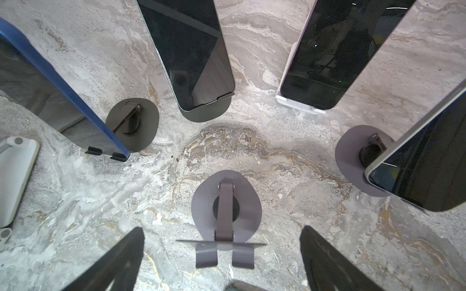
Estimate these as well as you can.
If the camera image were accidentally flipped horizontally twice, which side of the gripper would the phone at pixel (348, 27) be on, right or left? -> right
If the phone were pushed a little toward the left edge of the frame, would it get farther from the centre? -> no
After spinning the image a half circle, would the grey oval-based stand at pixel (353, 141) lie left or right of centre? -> left
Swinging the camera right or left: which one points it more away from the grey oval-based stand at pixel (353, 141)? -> left
